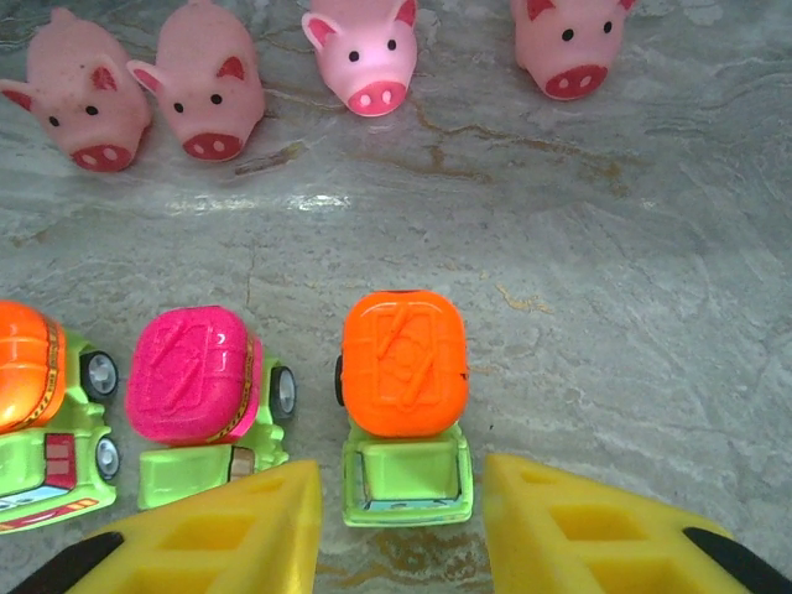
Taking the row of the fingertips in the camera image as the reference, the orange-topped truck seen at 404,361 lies above it.
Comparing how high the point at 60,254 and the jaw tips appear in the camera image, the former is higher.
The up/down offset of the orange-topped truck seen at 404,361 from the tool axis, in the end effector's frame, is 2 centimetres up.
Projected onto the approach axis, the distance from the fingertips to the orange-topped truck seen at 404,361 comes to 1 centimetre.
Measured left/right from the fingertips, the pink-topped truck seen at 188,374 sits 4 centimetres to the left.
